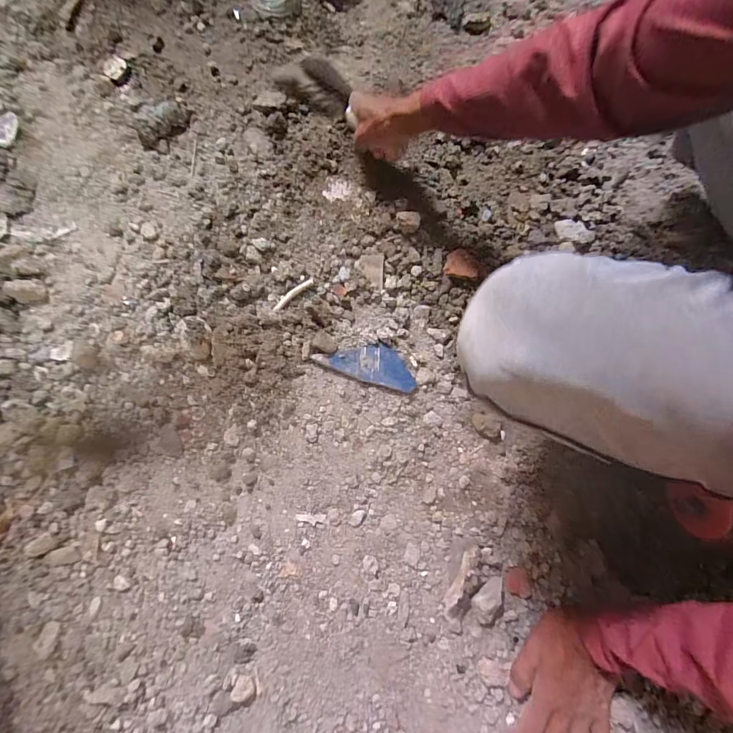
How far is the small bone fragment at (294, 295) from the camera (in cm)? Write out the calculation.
Edge pixels: (272, 310), (313, 279)
Real span ≈ 7.7 cm
Apparent span = √((313 - 272)² + (310 - 279)²) = 51 px
Focal length ≈ 390 px
Distance = focal length · real span / apparent span = 390 · 7.7 / 51 = 58.9 cm
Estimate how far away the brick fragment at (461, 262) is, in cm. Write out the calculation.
Edge pixels: (443, 268), (479, 268)
Real span ≈ 5.6 cm
Apparent span = 479 - 443 = 36 px
Distance = focal length · real span / apparent span = 390 · 5.6 / 36 = 60.7 cm
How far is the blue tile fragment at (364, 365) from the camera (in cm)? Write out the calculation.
Edge pixels: (311, 356), (417, 383)
Real span ≈ 15.4 cm
Apparent span = √((417 - 311)² + (383 - 356)²) = 109 px
Distance = focal length · real span / apparent span = 390 · 15.4 / 109 = 55.1 cm
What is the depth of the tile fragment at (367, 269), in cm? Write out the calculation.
Edge pixels: (378, 253), (379, 290)
Real span ≈ 5.6 cm
Apparent span = √((379 - 378)² + (290 - 253)²) = 37 px
Distance = focal length · real span / apparent span = 390 · 5.6 / 37 = 59.0 cm
